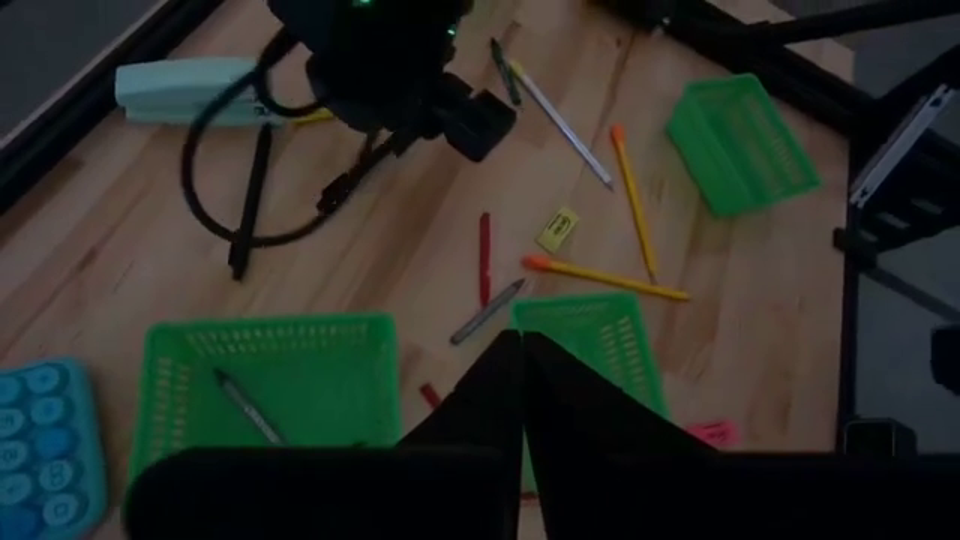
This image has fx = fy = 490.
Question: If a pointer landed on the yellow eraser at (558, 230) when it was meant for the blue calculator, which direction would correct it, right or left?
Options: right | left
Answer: left

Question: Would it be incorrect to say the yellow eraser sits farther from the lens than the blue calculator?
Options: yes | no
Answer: no

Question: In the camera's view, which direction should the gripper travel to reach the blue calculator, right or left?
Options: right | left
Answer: left

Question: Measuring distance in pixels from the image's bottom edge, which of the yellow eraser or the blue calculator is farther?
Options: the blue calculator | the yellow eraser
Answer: the yellow eraser

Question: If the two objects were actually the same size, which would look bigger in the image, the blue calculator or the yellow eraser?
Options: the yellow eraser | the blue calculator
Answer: the blue calculator

